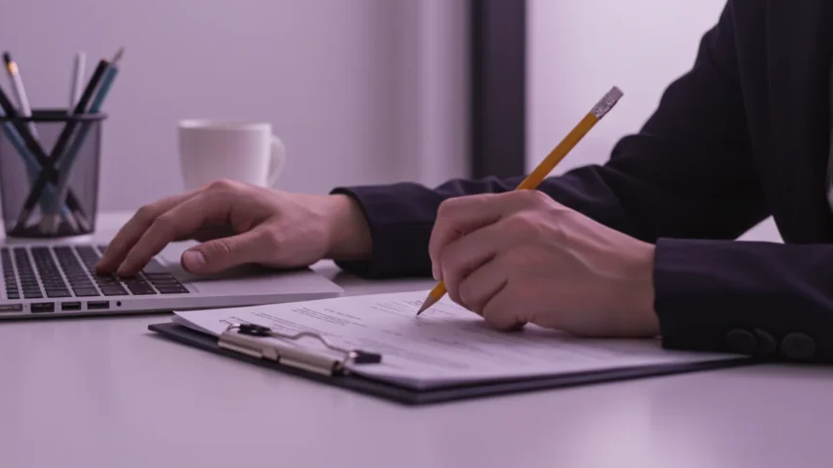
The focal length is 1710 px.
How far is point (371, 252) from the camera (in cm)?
121.8
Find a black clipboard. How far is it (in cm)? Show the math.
Location: (452, 390)
Edges: (149, 327), (750, 360)
Span in pixels = sqrt((750 - 149)^2 + (360 - 327)^2) = 602 px
Actual span: about 30.2 cm
Depth = focal length * actual span / span in pixels = 1710 * 30.2 / 602 = 85.8 cm
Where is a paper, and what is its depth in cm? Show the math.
Location: (438, 342)
Edges: (176, 314), (732, 357)
Span in pixels = sqrt((732 - 176)^2 + (357 - 314)^2) = 558 px
Actual span: about 30.0 cm
Depth = focal length * actual span / span in pixels = 1710 * 30.0 / 558 = 91.9 cm
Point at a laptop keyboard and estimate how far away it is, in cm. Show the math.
Location: (74, 274)
Edges: (4, 268), (188, 290)
Span in pixels = sqrt((188 - 4)^2 + (290 - 268)^2) = 185 px
Actual span: about 12.5 cm
Depth = focal length * actual span / span in pixels = 1710 * 12.5 / 185 = 115.5 cm
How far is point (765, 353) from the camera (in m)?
0.910
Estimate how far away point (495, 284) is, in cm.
94.8
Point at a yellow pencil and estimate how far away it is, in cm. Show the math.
Location: (548, 165)
Edges: (417, 313), (617, 89)
Span in pixels = sqrt((617 - 417)^2 + (313 - 89)^2) = 300 px
Actual span: about 17.6 cm
Depth = focal length * actual span / span in pixels = 1710 * 17.6 / 300 = 100.3 cm
